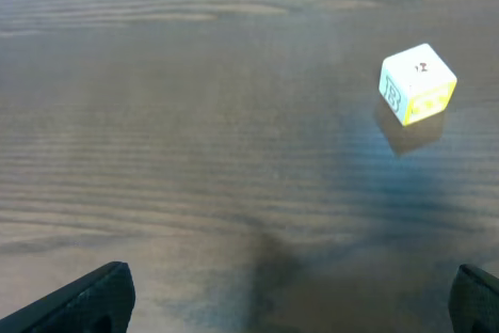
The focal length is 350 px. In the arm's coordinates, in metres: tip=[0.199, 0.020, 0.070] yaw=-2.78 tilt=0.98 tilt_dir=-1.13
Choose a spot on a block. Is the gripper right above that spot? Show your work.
Block: pixel (417, 84)
Going straight down, the gripper lands at: (306, 314)
Offset right in the image ≈ 0.065 m
Offset up in the image ≈ 0.112 m
Image right, in the arm's axes = (cos(yaw), sin(yaw)) = (cos(-2.78), sin(-2.78)) = (-0.935, -0.354)
Image up, in the arm's axes = (-sin(yaw), cos(yaw)) = (0.354, -0.935)
Move = offset right × image right + offset up × image up = 0.065 × (-0.935, -0.354) + 0.112 × (0.354, -0.935) = (-0.021, -0.128) m
New position = tip + move = (0.199, 0.020) + (-0.021, -0.128) = (0.178, -0.108) m
Length of the move = √((-0.021)² + (-0.128)²) = 0.130 m
Lined up (within 0.02 m)? 0.130 ≥ 0.02, so no
